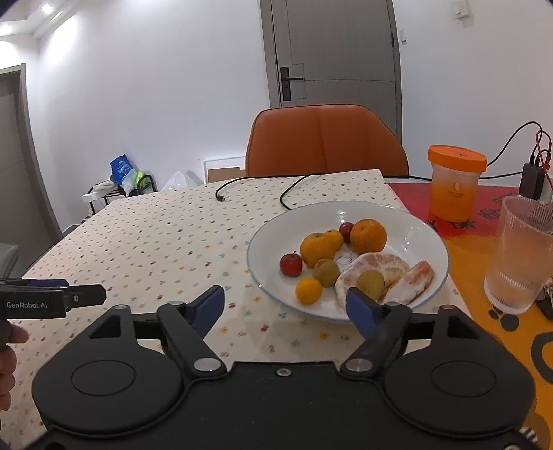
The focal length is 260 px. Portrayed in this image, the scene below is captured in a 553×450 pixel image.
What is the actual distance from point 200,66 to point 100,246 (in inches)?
62.79

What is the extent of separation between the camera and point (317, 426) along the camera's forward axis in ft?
0.12

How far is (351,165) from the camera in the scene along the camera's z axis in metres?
0.72

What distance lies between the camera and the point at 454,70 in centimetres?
78.2

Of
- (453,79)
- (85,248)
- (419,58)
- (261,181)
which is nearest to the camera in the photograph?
(85,248)

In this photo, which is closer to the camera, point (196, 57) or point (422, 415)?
point (422, 415)

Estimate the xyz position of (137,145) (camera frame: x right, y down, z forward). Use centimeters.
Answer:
(-116.3, -66.3, 174.3)

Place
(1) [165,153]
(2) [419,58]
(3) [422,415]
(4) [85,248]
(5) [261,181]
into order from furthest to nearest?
(1) [165,153], (2) [419,58], (5) [261,181], (4) [85,248], (3) [422,415]

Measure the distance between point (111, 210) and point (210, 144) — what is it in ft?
4.33

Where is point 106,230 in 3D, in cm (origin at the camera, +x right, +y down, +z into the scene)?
(-36.2, 0.3, 43.9)

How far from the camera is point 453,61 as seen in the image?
29.92 inches

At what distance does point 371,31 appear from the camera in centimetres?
126.2

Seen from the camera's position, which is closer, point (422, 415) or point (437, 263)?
point (422, 415)

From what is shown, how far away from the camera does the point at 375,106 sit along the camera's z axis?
4.968 feet

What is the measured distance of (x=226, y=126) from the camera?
5.459 ft

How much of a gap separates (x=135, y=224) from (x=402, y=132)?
1.68m

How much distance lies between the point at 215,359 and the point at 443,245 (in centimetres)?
25.1

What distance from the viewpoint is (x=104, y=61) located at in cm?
138.9

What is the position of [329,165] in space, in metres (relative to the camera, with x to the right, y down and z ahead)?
(0.131, -0.183, 0.730)

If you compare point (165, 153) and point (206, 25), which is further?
point (165, 153)

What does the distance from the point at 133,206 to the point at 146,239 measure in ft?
0.71

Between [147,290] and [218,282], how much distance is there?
0.301ft

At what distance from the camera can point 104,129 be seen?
1.68 meters
